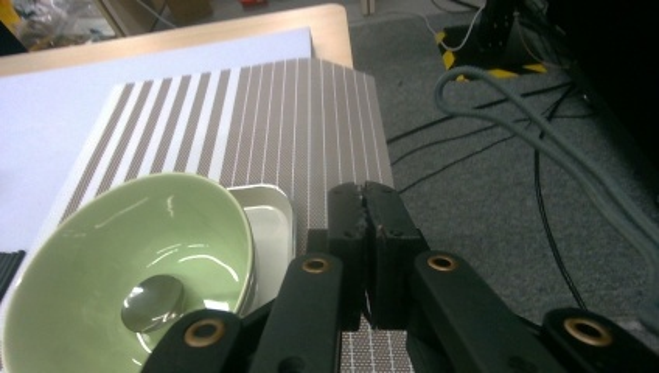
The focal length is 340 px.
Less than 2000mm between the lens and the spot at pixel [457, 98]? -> yep
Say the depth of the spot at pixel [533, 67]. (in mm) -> I'd estimate 1260mm.
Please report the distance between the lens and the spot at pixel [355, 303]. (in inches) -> Approximately 3.1in.
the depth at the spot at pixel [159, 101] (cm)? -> It's 35.3cm away.
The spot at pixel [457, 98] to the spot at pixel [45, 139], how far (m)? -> About 1.198m, straight-line.
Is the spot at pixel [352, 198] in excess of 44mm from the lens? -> yep
